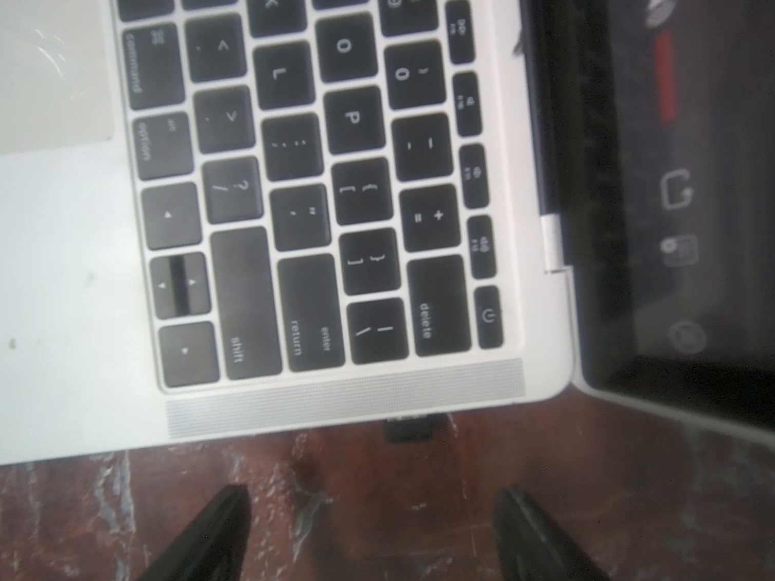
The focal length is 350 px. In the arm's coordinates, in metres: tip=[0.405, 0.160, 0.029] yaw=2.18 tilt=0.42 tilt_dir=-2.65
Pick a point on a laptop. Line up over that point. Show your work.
Laptop: pixel (239, 217)
Going straight down, the gripper lands at: (369, 470)
Gap right in the image ≈ -0.039 m
Gap up in the image ≈ 0.074 m
Image right, in the arm's axes = (cos(yaw), sin(yaw)) = (cos(2.18), sin(2.18)) = (-0.572, 0.820)
Image up, in the arm's axes = (-sin(yaw), cos(yaw)) = (-0.820, -0.572)
Move = gap right · image right + gap up · image up = -0.039 · (-0.572, 0.820) + 0.074 · (-0.820, -0.572) = (-0.038, -0.074) m
New position = tip + move = (0.405, 0.160) + (-0.038, -0.074) = (0.367, 0.086) m
Distance to move = √((-0.038)² + (-0.074)²) = 0.083 m
Lined up before moving (within 0.02 m)? 0.083 ≥ 0.02, so no
